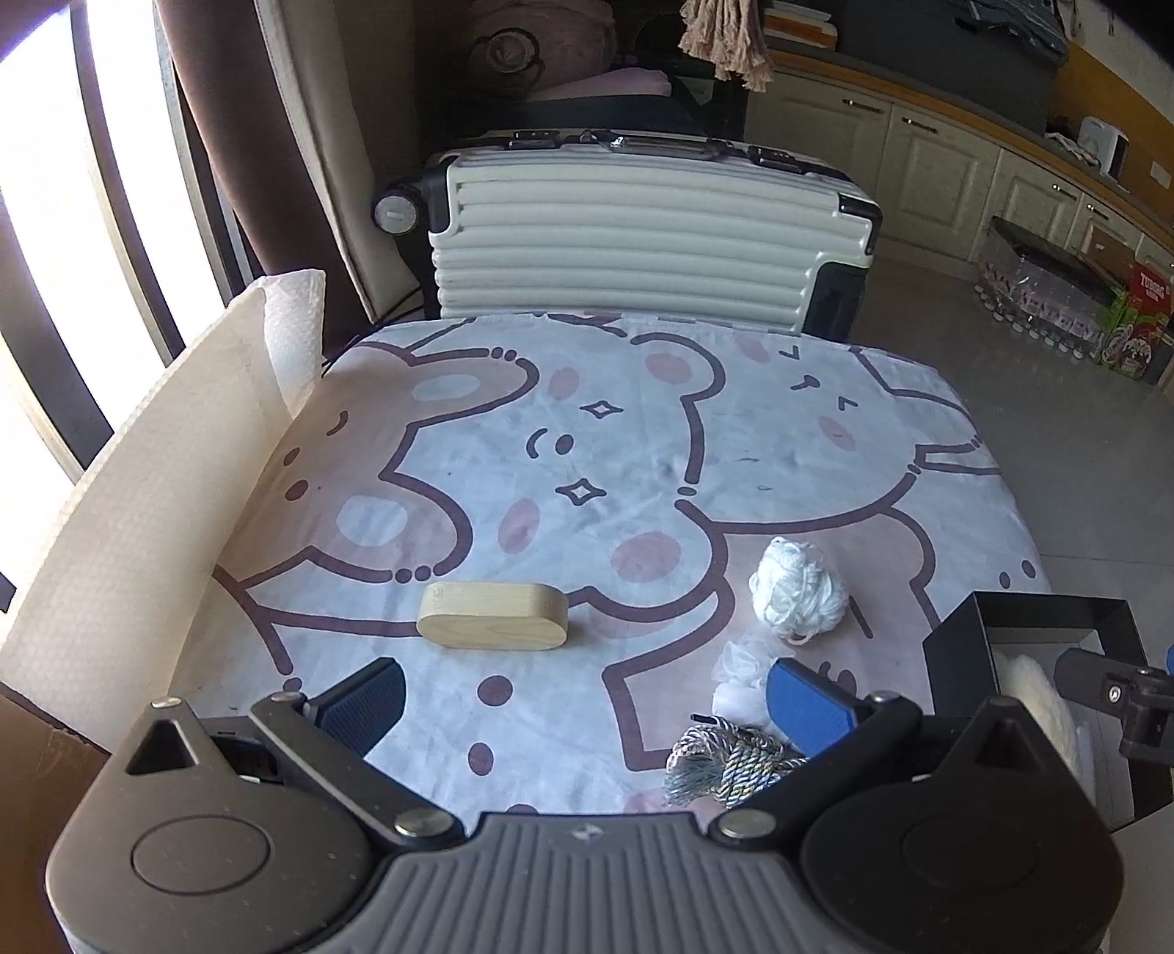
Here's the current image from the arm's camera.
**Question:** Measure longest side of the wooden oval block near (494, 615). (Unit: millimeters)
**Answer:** 89 mm

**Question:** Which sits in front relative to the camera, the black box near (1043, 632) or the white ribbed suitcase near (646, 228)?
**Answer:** The black box

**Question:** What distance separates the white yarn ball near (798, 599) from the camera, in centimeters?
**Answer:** 31.1 cm

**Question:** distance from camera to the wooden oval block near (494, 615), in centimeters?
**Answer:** 30.6 cm

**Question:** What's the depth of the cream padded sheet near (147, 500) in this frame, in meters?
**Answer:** 0.294 m

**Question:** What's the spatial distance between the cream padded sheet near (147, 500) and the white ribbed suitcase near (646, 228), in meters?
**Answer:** 0.504 m

